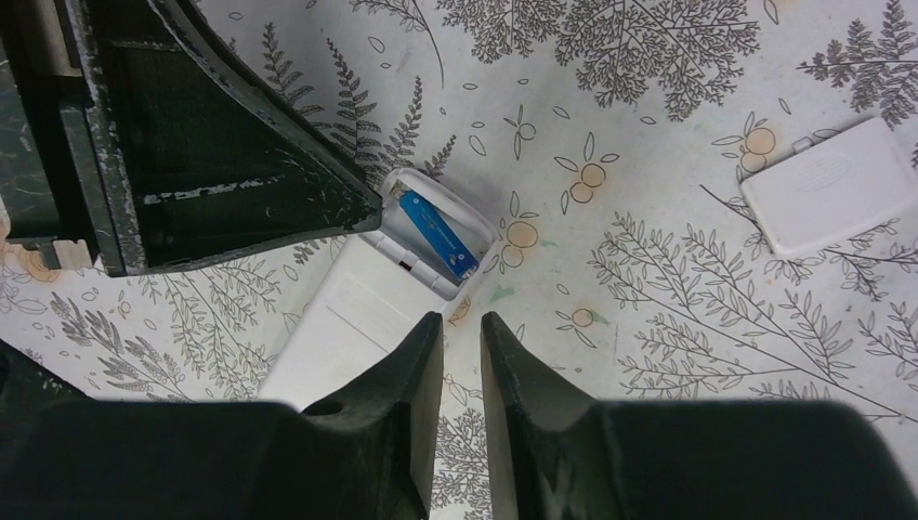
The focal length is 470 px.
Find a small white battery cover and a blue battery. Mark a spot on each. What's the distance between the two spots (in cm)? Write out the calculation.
Small white battery cover: at (842, 186), depth: about 16.4 cm
Blue battery: at (460, 260), depth: about 18.0 cm
Gap across the image: about 13.8 cm
Depth gap = 18.0 - 16.4 = 1.6 cm
Straight-line distance = sqrt(gap across the image^2 + depth gap^2) = sqrt(13.8^2 + 1.6^2) = 13.9 cm
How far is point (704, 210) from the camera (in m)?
0.18
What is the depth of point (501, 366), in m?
0.10
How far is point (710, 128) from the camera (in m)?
0.17
